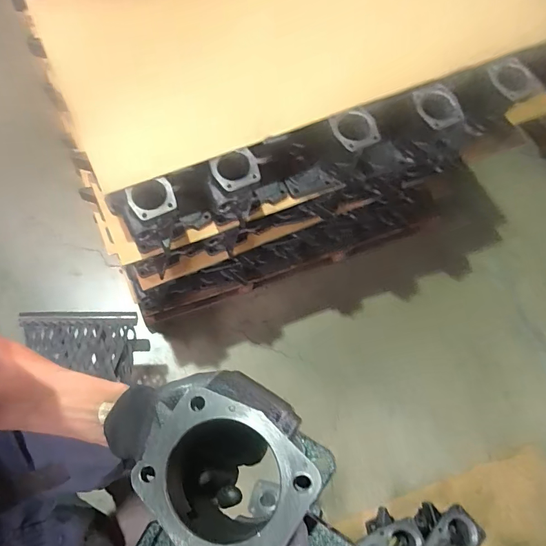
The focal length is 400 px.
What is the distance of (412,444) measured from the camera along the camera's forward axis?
130.8 centimetres

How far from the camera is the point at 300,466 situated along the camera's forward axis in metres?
0.23

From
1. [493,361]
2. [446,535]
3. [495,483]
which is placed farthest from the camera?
[493,361]

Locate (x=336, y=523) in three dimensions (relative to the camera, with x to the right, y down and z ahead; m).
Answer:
(0.183, 0.766, 1.174)

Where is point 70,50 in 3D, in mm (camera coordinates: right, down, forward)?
(-653, -686, 1273)

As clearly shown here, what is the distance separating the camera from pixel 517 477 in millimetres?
1319

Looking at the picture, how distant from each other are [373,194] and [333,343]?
0.51 metres

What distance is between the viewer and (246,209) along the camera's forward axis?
0.92m

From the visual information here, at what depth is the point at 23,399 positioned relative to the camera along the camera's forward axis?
310 mm

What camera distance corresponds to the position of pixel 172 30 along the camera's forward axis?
4.199 feet

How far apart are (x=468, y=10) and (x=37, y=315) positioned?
1627 millimetres

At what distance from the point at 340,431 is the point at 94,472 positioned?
86.1 cm

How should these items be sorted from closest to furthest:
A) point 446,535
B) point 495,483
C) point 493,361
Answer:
point 446,535 < point 495,483 < point 493,361

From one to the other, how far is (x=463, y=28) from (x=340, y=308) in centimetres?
97.8

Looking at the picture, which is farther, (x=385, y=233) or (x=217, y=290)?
(x=385, y=233)

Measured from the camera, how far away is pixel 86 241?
1364 millimetres

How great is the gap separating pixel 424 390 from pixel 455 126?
0.80 meters

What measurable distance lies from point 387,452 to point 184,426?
1.23m

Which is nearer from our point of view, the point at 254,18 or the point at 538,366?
the point at 254,18

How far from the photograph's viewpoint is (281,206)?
99.6 cm

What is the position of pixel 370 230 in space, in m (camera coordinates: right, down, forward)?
(0.298, -0.118, 1.479)

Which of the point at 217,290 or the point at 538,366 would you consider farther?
the point at 538,366

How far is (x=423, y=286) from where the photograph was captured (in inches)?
60.06
